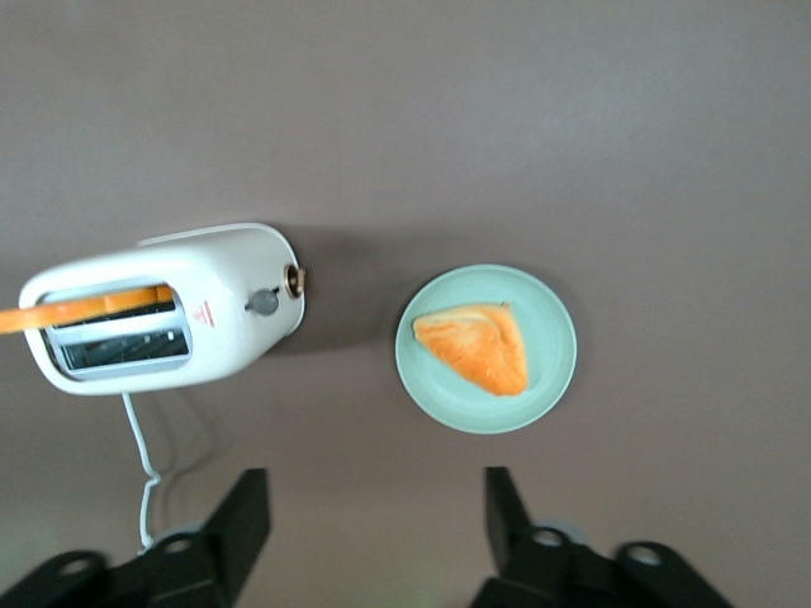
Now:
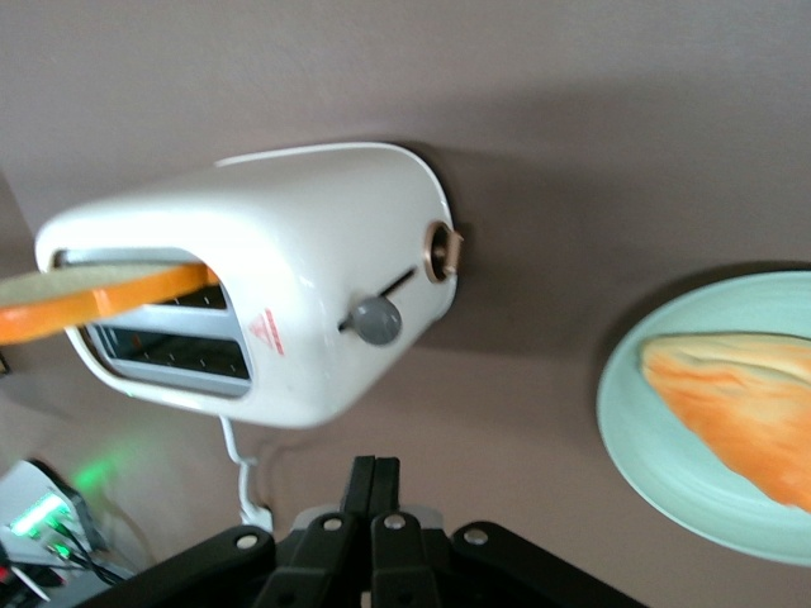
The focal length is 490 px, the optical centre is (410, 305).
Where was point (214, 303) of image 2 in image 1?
[164, 310]
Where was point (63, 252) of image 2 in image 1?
[47, 295]
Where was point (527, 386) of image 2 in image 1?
[357, 366]
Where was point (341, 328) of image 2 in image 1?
[246, 308]
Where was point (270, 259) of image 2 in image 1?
[207, 273]
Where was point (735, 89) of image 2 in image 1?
[425, 189]
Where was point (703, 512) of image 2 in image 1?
[465, 418]
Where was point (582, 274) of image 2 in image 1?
[375, 288]
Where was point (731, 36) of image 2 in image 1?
[418, 166]
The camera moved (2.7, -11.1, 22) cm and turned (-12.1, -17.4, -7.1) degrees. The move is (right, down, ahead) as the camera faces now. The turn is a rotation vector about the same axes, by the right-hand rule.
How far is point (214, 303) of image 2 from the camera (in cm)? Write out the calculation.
Same point in image 1: (164, 310)
Lens distortion: small
Corrected for the turn = (164, 310) rotated by (12.1, 17.4, 7.1) degrees = (334, 189)
Disparity in x = 334 - 214 = 120 px
Pixels from centre = 334 - 410 = -76 px
Depth = (focal length * move right - pixels from centre * move ahead) / disparity = (490 * 2.7 - (-76) * 22) / 120 = (1323 - (-1672)) / 120 = 2995 / 120 = 25.0 cm
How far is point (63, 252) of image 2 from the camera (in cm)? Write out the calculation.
Same point in image 1: (47, 295)
Lens distortion: small
Corrected for the turn = (47, 295) rotated by (12.1, 17.4, 7.1) degrees = (242, 167)
Disparity in x = 242 - 63 = 179 px
Pixels from centre = 242 - 410 = -168 px
Depth = (focal length * move right - pixels from centre * move ahead) / disparity = (490 * 2.7 - (-168) * 22) / 179 = (1323 - (-3696)) / 179 = 5019 / 179 = 28.0 cm
